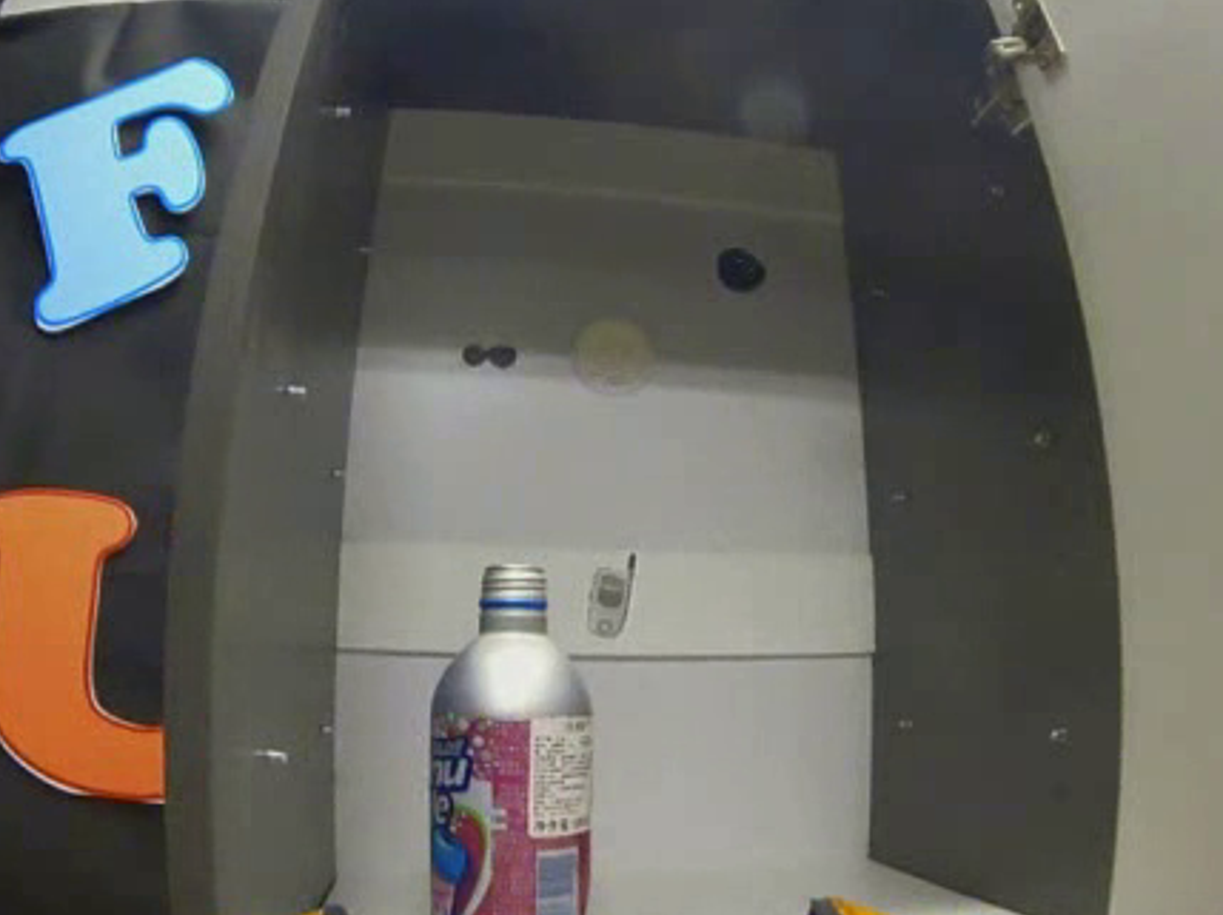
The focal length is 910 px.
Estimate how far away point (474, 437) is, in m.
0.575
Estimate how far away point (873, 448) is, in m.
0.603
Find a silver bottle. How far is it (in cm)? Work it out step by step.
Location: (508, 716)
Edges: (432, 785), (589, 788)
Size in pixels = √((589 − 432)² + (788 − 785)²) = 157 px
Physical size ≈ 5.8 cm
Distance from the camera = focal length × physical size / size in pixels = 910 × 5.8 / 157 = 33.6 cm
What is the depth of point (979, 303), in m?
0.461
